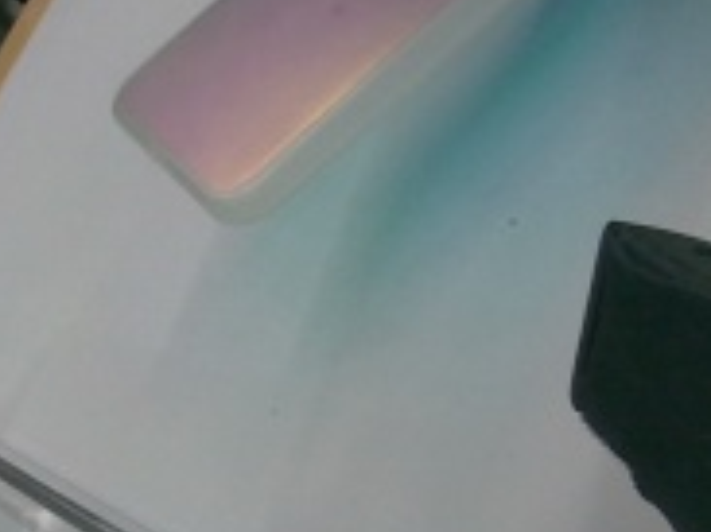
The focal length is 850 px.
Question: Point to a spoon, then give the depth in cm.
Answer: I'd need a view that shows the spoon, and this one doesn't.

